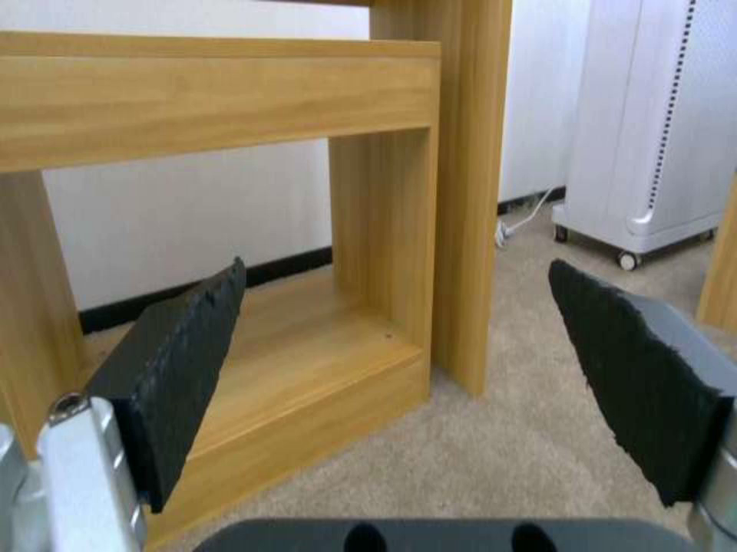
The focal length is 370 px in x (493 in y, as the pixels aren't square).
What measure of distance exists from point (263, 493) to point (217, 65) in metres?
0.441

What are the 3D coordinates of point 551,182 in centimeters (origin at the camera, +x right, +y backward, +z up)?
(88.1, -181.4, 34.0)

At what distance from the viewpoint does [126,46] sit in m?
0.352

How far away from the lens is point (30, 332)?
44.6 cm

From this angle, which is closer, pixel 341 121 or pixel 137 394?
pixel 137 394

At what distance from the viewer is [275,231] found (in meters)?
1.120

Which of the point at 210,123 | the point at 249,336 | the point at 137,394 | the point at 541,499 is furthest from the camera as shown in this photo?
the point at 249,336

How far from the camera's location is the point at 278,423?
541mm

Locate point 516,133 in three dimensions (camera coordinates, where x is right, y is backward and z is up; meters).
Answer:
(0.624, -1.599, 0.458)

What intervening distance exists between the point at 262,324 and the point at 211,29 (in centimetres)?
60.8

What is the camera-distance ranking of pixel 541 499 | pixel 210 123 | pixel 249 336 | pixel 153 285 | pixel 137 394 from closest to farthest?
pixel 137 394
pixel 210 123
pixel 541 499
pixel 249 336
pixel 153 285

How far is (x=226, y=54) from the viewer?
15.64 inches

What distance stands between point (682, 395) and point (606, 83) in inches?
50.86

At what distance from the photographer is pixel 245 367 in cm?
63.0

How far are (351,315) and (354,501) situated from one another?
292 mm

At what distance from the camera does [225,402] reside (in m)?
0.566

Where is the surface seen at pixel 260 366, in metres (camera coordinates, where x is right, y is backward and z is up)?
(-0.187, -0.633, -0.117)

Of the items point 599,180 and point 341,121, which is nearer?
point 341,121

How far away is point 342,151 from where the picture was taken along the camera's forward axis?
81.9 cm

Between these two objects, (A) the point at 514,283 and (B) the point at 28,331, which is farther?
(A) the point at 514,283

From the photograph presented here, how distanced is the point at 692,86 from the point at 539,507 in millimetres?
997

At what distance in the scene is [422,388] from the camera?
0.685 metres

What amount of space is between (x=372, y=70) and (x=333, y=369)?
0.354 metres
